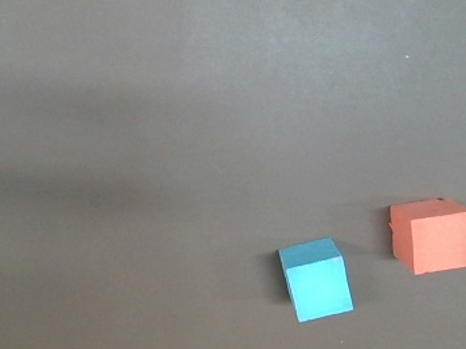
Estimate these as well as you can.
Question: What's the distance from my viewpoint to the blue block seen at column 313, row 266?
Answer: 52.2 cm

Question: Ignore everything else; how wide is the blue block seen at column 313, row 266?
Answer: 5.9 cm

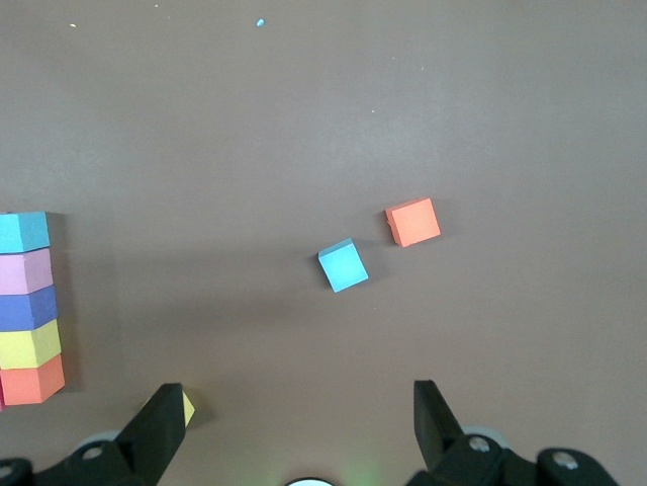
Question: What's the distance from my viewpoint to the blue block seen at column 340, row 260?
Answer: 60.5 cm

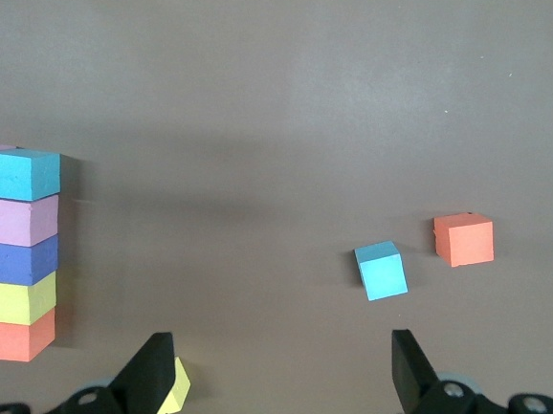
Question: What's the distance from my viewpoint to the blue block seen at column 379, row 261?
Answer: 52.1 cm

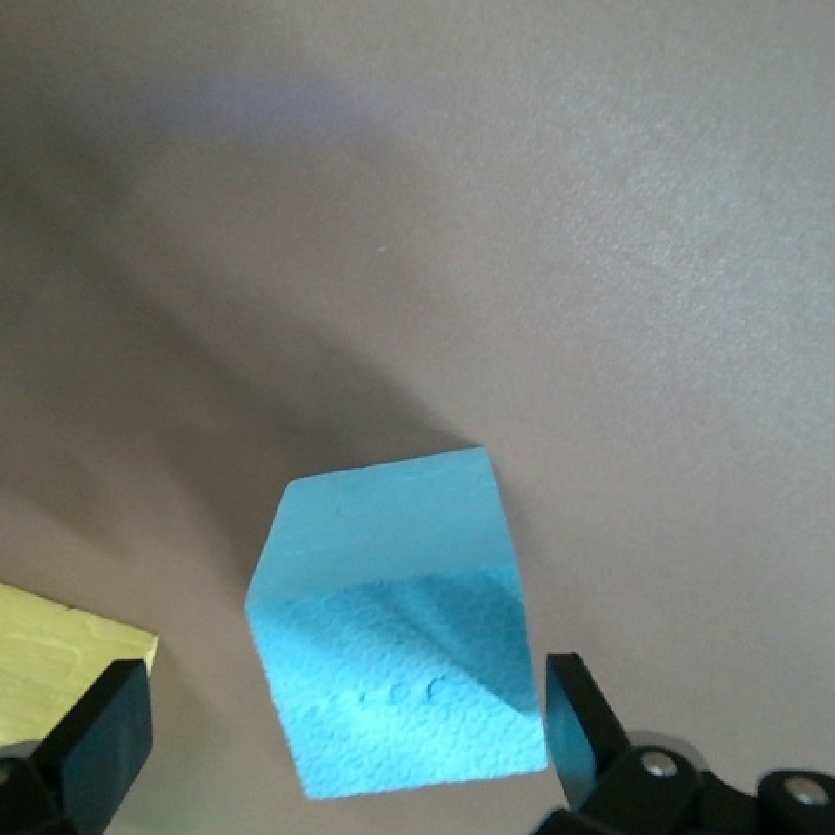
Question: What's the distance from my viewpoint to the blue block seen at column 387, row 604?
Answer: 13.9 cm

